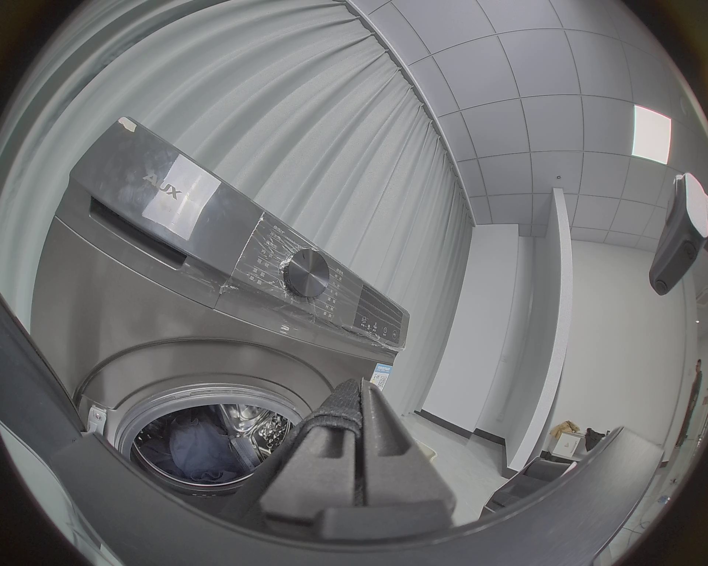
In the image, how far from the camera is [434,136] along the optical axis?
5.440 ft

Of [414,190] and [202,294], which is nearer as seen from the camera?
[202,294]

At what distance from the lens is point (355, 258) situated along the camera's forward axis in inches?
40.63

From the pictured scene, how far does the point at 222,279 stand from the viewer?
0.171 m

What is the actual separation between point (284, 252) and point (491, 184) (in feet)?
9.202

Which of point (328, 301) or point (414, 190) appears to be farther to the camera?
point (414, 190)

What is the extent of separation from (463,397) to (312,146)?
2.716 m

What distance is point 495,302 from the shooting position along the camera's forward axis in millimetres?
2123

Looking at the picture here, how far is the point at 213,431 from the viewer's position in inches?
14.22

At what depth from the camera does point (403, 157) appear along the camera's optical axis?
4.208 feet

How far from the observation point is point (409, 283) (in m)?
1.439

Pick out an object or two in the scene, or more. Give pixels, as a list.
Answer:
- cloth (335, 409)

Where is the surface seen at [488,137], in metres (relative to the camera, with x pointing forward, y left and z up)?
(1.437, -1.410, 1.504)

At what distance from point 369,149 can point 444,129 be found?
1.371 meters

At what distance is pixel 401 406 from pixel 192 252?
2134 millimetres

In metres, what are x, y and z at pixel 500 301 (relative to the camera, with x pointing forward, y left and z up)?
(2.088, -1.884, -0.262)

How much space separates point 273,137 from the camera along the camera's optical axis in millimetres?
640

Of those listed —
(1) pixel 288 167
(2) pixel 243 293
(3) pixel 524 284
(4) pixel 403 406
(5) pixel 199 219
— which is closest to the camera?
(5) pixel 199 219
